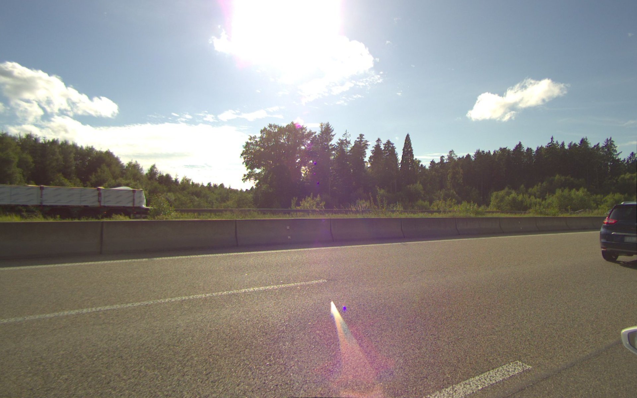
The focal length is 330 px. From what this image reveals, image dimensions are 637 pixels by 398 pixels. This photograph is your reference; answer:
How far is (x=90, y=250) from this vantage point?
8221 mm

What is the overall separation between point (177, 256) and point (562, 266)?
9.29 metres

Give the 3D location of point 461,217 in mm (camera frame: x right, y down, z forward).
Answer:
(6865, 729, 15953)

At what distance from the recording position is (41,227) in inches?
310

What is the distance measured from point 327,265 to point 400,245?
4.33 meters

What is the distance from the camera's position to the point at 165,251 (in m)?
8.50

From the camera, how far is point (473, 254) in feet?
30.2

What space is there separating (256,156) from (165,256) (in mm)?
63811

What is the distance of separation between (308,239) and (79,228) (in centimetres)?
649

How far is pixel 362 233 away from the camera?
12653 mm

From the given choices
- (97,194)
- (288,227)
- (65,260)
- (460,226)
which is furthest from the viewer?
(97,194)

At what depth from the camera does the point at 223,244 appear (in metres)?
9.88

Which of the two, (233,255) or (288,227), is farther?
(288,227)

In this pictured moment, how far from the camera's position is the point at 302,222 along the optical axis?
11.5 meters

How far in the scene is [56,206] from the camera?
56.3ft

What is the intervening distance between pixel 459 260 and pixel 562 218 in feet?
57.0

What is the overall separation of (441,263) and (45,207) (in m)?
19.3

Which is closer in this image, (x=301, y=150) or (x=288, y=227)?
(x=288, y=227)

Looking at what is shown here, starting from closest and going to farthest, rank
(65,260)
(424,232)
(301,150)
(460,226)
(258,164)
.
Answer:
(65,260)
(424,232)
(460,226)
(258,164)
(301,150)

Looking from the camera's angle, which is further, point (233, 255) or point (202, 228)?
point (202, 228)

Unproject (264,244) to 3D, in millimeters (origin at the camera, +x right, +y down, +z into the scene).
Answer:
(-1786, 1303, 10335)

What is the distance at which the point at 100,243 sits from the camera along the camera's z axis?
835 centimetres

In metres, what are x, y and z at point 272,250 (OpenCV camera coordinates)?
(-1.35, 1.33, 9.13)
